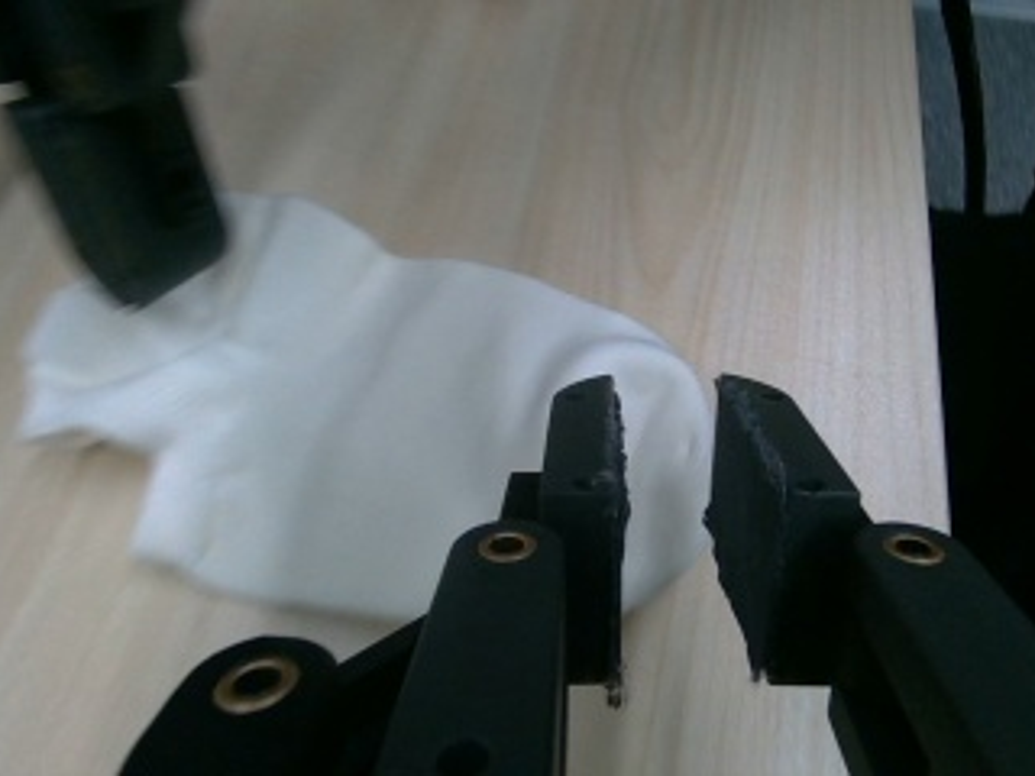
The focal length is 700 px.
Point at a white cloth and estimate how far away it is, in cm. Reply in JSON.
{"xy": [331, 383], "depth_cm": 16.3}
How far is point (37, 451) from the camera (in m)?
0.155
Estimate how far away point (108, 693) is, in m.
0.135
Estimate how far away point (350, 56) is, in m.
0.206
